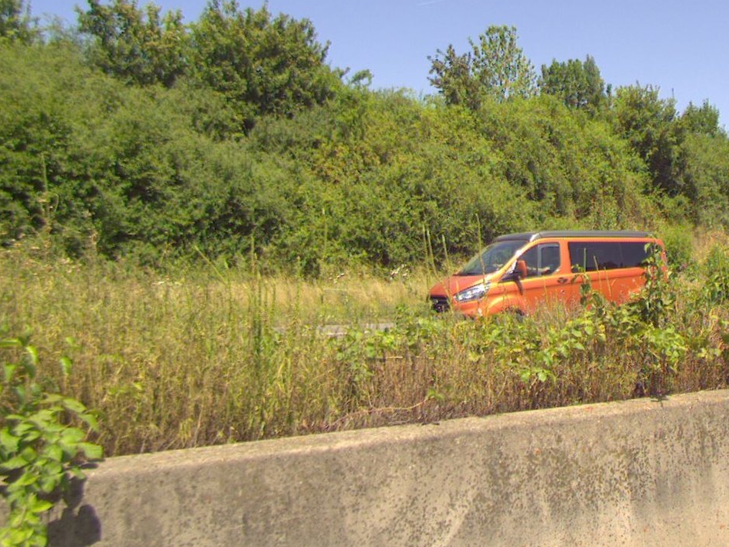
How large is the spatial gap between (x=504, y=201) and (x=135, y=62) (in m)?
13.6

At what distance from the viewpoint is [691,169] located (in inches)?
1338

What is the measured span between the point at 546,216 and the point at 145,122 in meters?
14.4

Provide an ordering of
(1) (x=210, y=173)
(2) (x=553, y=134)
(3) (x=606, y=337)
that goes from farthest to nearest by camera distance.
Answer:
1. (2) (x=553, y=134)
2. (1) (x=210, y=173)
3. (3) (x=606, y=337)

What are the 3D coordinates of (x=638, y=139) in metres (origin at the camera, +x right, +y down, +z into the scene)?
(13.22, -6.24, 34.93)

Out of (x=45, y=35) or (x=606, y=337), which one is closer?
(x=606, y=337)

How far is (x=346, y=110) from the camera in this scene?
27202 millimetres

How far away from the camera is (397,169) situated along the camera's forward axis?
2677cm

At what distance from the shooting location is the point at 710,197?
35.9 metres

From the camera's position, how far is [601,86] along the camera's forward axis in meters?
44.0

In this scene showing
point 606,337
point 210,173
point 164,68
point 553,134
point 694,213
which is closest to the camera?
point 606,337

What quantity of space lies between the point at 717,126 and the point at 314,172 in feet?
101

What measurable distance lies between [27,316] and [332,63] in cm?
3001

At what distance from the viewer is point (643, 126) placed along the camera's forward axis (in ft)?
112

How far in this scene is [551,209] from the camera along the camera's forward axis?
30739mm

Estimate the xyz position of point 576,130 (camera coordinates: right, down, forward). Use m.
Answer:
(9.53, -6.18, 32.86)

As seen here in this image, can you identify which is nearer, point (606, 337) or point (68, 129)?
point (606, 337)

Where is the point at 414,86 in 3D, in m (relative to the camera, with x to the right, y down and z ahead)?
(2.04, -7.25, 30.52)

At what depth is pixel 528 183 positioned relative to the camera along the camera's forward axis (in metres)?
29.2

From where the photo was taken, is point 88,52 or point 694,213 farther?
point 694,213

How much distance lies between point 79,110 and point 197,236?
15.5ft

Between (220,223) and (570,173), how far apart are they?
15786 millimetres

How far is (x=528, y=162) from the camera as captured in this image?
30102 millimetres
